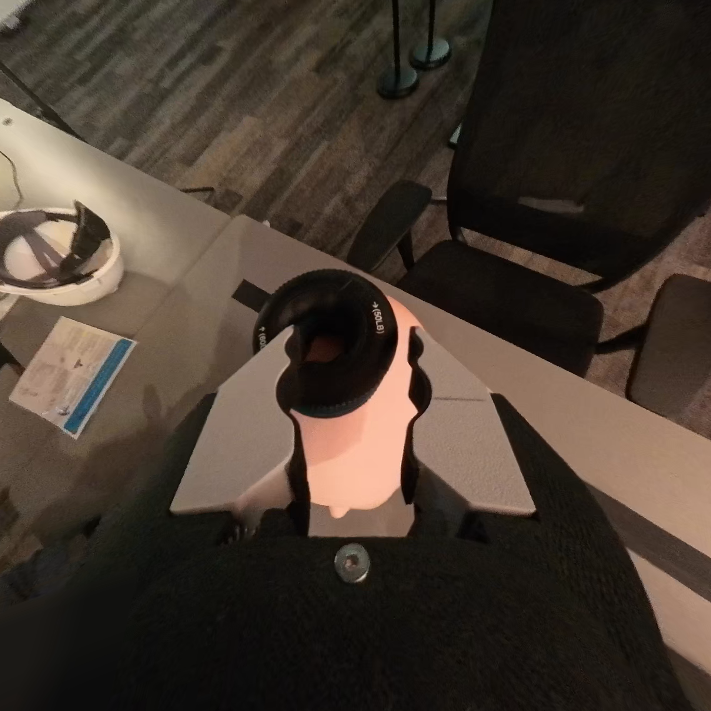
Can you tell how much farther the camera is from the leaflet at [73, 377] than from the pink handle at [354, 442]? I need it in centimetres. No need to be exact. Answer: 45 centimeters, approximately.
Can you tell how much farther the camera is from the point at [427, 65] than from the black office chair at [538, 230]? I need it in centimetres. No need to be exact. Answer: 102 centimeters, approximately.
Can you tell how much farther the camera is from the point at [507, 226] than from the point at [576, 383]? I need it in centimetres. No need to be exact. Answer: 28 centimeters, approximately.
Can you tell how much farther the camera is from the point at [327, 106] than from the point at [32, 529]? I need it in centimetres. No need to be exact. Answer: 124 centimeters, approximately.
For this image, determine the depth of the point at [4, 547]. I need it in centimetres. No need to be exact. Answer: Looks like 60 centimeters.
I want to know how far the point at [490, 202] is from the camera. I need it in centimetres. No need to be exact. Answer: 72 centimeters.
